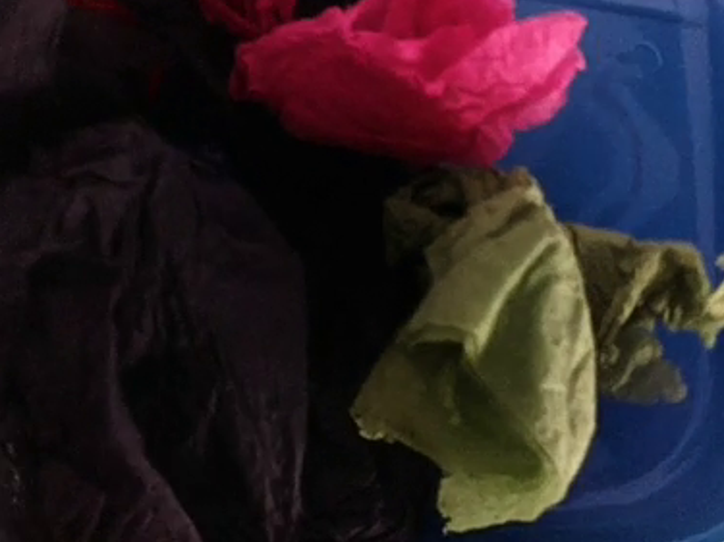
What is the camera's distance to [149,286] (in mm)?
75

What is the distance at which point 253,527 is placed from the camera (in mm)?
74

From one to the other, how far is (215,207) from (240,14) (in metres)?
0.039

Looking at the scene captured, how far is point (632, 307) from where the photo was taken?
3.94 inches

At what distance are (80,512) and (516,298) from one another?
0.054 meters

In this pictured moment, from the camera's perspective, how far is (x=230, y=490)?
0.074 m

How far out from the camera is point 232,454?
7.4 cm

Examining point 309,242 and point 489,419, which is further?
point 309,242

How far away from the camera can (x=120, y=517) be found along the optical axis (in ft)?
0.219

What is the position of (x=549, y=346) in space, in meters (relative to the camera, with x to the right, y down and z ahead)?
(0.021, 0.008, 0.074)

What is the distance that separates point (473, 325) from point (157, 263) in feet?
0.118

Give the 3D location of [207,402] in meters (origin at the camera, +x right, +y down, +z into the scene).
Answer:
(-0.017, 0.014, 0.074)

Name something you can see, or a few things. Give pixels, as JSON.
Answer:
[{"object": "dustpan", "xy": [688, 191]}]

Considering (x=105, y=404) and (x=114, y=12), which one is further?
(x=114, y=12)

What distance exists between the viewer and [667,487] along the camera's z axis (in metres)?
0.094

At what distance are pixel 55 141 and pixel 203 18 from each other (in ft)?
0.110

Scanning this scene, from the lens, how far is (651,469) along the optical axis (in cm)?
9.8
